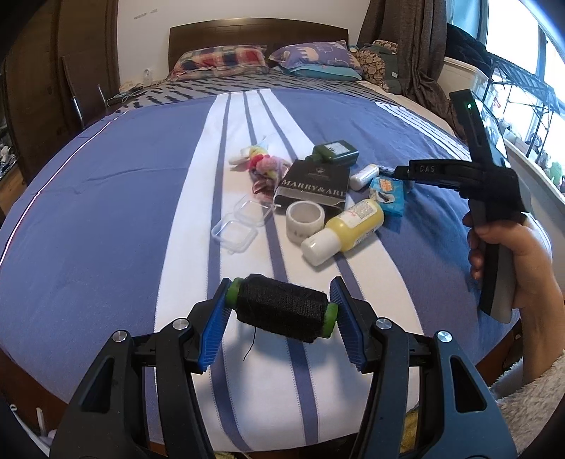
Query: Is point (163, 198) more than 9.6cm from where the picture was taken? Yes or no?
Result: yes
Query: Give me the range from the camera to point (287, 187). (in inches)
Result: 8.7in
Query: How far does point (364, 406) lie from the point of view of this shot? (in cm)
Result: 10.5cm
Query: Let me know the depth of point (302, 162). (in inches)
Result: 10.3in
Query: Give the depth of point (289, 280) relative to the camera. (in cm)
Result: 16.6cm
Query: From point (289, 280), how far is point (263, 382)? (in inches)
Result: 3.1in
